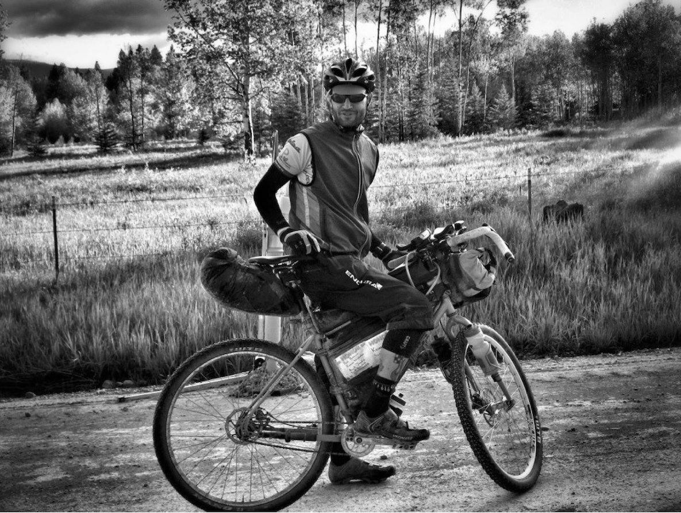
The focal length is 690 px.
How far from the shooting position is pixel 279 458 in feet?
13.0

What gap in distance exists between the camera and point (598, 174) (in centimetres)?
1747

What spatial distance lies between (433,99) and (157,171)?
1030 inches

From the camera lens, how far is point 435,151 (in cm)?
3055

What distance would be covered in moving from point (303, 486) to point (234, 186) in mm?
19117

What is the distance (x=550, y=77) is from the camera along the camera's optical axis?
69.6 meters

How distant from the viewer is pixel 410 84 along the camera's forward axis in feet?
171

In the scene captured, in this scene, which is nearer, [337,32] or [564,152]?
[564,152]

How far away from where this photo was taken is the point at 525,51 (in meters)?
71.8

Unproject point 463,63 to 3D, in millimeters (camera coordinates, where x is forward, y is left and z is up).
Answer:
(60406, -10737, 16833)

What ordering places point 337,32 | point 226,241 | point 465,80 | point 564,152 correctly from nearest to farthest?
1. point 226,241
2. point 564,152
3. point 337,32
4. point 465,80

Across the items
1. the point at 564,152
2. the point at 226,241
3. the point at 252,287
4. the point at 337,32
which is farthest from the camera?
the point at 337,32

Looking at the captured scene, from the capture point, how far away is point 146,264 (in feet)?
30.2

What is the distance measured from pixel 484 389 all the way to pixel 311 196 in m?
1.36

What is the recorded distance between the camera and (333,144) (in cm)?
348

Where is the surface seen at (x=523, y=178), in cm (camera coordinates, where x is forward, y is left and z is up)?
(1809, -478, 205)

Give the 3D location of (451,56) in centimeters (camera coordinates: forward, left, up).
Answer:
(6262, -1009, 1813)

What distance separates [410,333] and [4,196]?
2372 centimetres

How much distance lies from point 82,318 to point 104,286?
1.74 meters

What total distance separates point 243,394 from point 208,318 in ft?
9.87

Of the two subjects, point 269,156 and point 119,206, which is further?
point 269,156

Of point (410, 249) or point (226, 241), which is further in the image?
point (226, 241)

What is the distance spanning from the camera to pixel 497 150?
28.6 meters
